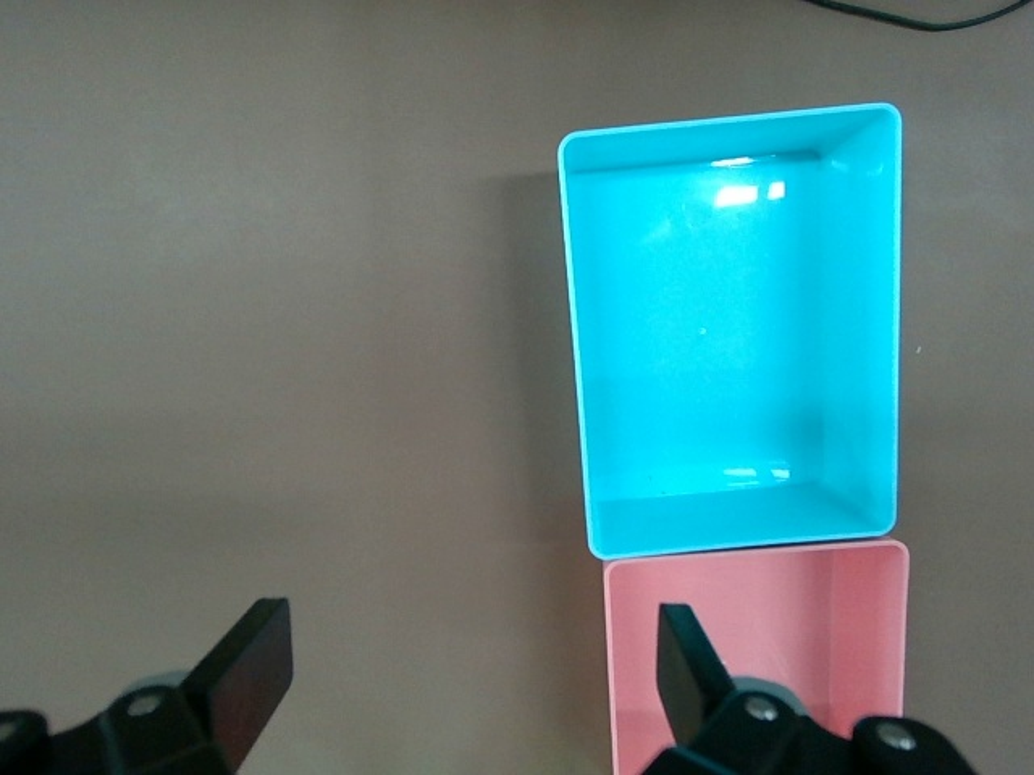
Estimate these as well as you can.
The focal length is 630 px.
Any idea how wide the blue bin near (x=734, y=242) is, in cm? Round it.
Around 25 centimeters.
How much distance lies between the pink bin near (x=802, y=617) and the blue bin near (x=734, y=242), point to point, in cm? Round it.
Around 37 centimeters.
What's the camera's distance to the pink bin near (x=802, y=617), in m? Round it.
Around 0.60 meters.
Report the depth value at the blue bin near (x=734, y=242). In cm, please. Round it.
Around 55 centimeters.
